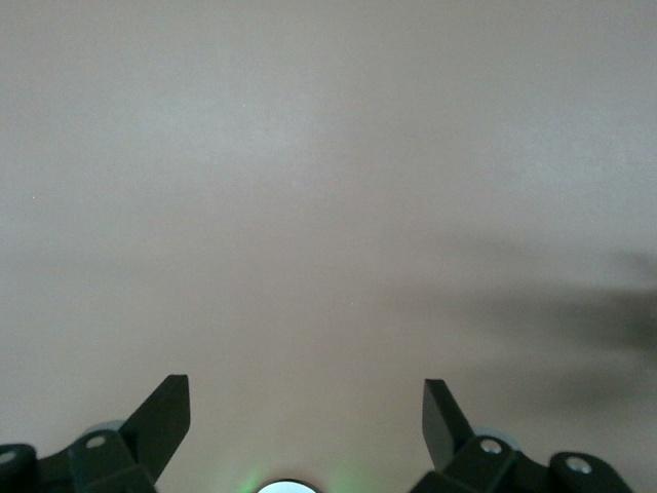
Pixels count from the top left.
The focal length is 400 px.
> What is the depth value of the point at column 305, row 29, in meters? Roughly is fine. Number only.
0.57
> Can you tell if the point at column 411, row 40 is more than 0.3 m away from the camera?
Yes.
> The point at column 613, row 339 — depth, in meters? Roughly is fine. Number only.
0.61
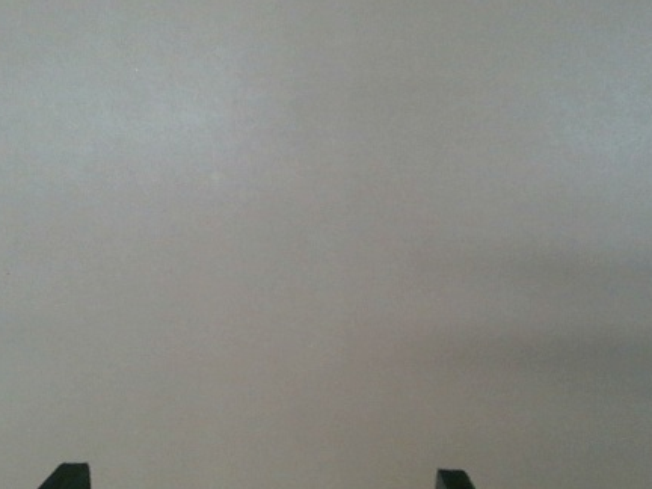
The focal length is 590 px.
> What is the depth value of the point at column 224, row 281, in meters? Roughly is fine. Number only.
0.64
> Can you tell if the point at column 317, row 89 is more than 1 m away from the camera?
No.
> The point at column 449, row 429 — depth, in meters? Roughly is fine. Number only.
0.64
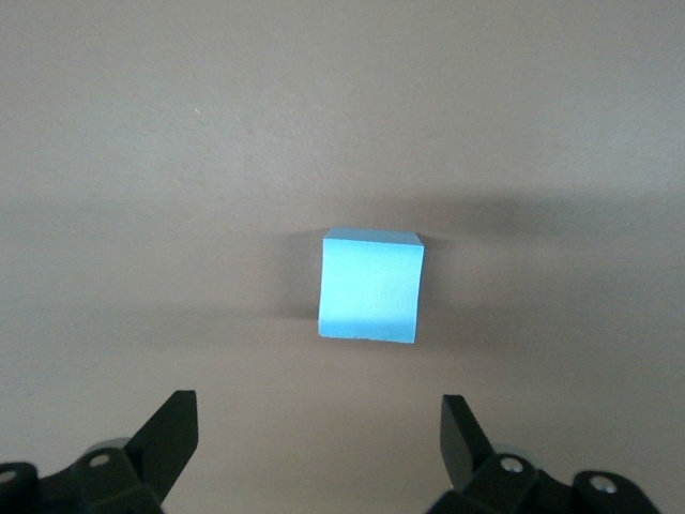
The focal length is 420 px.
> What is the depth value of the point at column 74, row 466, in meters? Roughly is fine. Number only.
0.10
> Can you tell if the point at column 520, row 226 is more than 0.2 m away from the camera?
Yes.
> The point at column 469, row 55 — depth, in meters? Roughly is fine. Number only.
0.28
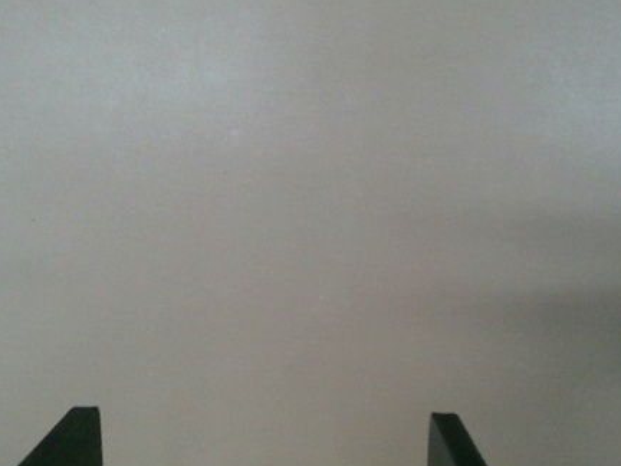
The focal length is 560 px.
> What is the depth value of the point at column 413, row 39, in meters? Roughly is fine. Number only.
0.60
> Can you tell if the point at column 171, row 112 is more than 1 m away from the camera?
No.
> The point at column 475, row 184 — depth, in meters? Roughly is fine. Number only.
0.62
